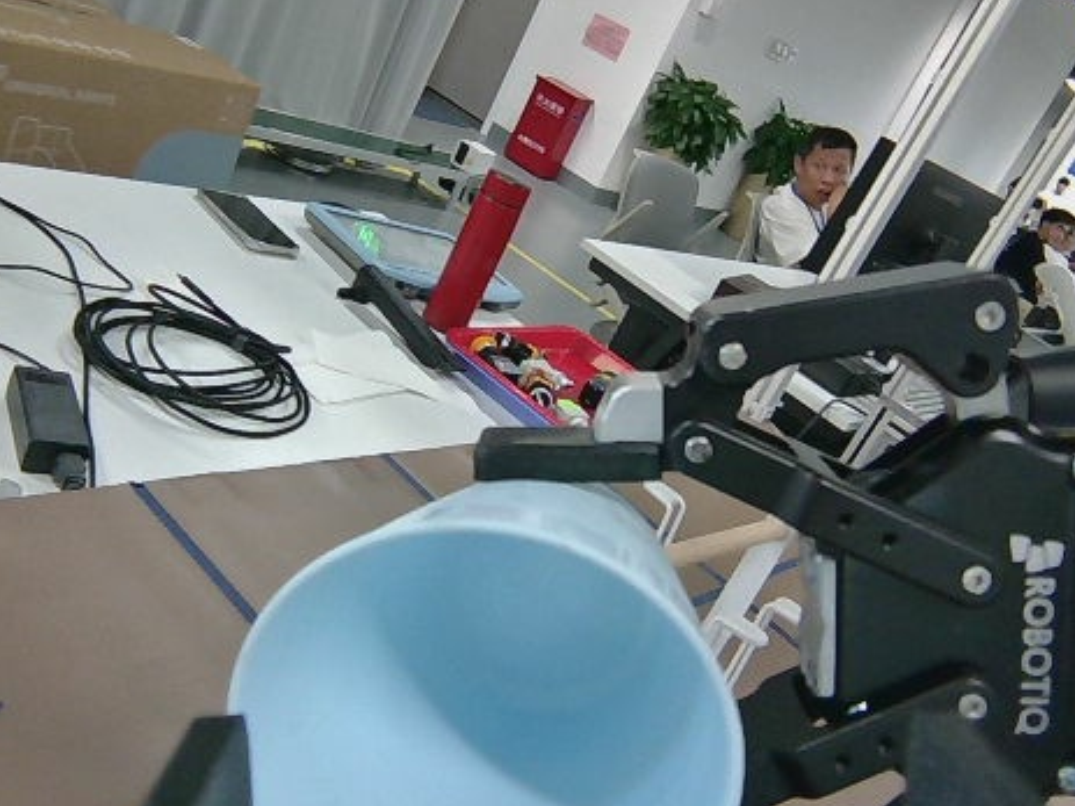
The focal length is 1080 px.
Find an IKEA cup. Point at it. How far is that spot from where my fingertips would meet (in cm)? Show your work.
Where the fingertips would meet: pixel (591, 734), depth ≈ 16.0 cm
IKEA cup: pixel (484, 697), depth ≈ 25.5 cm
Forward = object depth - fingertip depth = 25.5 - 16.0 = 9.5 cm
Right of the fingertips ≈ -1.8 cm
Down from the fingertips ≈ 2.5 cm
Total distance = √(forward² + right² + down²) = √(9.5² + (-1.8)² + 2.5²) = 10.0 cm
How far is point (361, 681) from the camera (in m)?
0.234
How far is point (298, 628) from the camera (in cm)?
21.8
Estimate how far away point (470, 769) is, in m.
0.238
